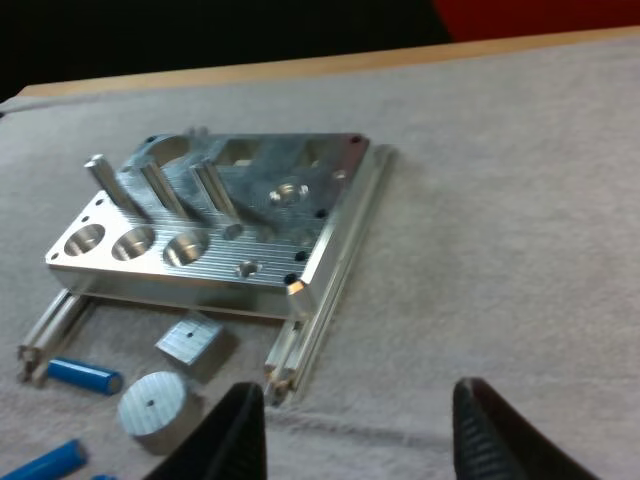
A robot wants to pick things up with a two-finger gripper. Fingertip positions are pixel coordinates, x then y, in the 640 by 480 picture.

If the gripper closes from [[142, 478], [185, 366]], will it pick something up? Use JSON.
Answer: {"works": false, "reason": "blocked"}

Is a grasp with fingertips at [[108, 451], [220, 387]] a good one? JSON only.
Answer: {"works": true}

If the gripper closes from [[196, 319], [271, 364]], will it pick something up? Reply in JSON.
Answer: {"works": false, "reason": "blocked"}

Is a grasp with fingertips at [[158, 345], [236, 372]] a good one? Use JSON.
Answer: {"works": true}

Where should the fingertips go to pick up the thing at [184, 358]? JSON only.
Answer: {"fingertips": [[153, 342], [226, 390]]}

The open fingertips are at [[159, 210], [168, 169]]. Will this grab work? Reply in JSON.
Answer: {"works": true}

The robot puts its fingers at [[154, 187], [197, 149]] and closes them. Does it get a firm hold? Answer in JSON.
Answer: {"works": false, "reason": "finger_hits_object"}

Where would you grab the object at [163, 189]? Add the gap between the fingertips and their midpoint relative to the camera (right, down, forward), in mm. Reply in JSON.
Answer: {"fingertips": [[140, 200], [182, 179]], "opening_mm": 39, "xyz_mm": [-143, -52, 525]}

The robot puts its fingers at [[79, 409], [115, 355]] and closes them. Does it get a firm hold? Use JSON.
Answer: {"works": true}

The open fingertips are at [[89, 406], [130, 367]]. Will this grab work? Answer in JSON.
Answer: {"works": true}

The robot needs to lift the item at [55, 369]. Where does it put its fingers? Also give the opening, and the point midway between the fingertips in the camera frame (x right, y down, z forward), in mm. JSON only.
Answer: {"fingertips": [[70, 399], [100, 358]], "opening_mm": 39, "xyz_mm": [-191, 101, 485]}

